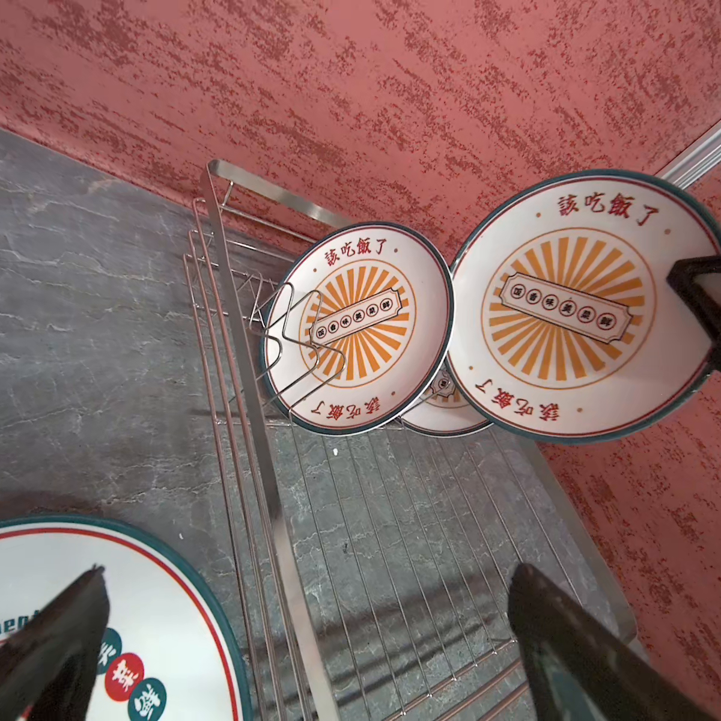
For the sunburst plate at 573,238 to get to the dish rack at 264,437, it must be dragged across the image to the left.
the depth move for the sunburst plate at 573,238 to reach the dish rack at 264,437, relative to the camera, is closer
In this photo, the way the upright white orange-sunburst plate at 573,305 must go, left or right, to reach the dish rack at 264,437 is left.
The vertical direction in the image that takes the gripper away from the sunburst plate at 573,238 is down.
